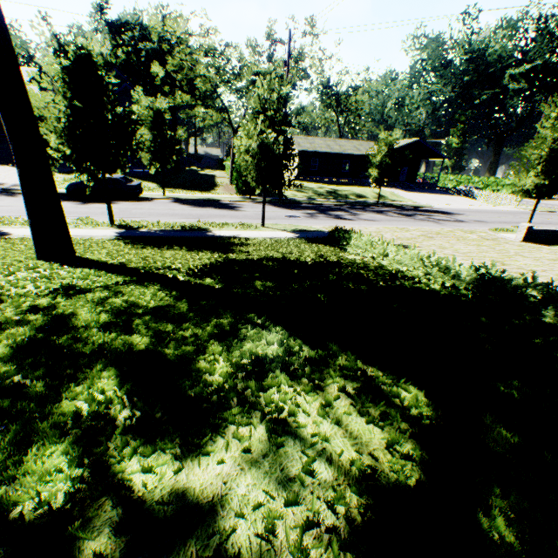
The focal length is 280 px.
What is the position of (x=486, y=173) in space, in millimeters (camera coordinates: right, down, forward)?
(58787, -29701, 78875)

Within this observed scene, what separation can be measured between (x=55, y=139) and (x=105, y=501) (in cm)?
1266

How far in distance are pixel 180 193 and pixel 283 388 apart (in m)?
25.7

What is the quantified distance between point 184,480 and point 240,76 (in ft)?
93.5

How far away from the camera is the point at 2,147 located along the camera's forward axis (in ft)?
109

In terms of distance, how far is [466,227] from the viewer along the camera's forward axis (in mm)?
18312

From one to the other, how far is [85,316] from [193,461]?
9.17 feet

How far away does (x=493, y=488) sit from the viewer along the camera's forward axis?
5.83 ft

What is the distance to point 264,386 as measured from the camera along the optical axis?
253 cm

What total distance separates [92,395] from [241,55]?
2922 cm

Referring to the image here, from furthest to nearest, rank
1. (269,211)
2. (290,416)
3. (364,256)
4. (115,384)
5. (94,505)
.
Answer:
(269,211) → (364,256) → (115,384) → (290,416) → (94,505)

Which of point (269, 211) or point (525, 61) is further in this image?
point (525, 61)

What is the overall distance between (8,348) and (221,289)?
2.78 metres

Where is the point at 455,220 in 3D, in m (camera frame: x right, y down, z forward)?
(13.24, -4.41, 20.92)

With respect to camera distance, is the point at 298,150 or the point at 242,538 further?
the point at 298,150

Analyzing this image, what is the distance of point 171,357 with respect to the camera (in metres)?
2.92

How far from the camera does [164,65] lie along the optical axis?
6228 cm

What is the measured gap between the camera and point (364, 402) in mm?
2418

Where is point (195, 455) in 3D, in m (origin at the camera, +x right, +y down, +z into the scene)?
(-0.57, 1.21, 1.91)

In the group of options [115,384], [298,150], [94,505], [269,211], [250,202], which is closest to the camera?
[94,505]

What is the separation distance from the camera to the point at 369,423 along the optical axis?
2240mm

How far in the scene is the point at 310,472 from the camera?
1.82m

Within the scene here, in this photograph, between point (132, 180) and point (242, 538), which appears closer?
point (242, 538)
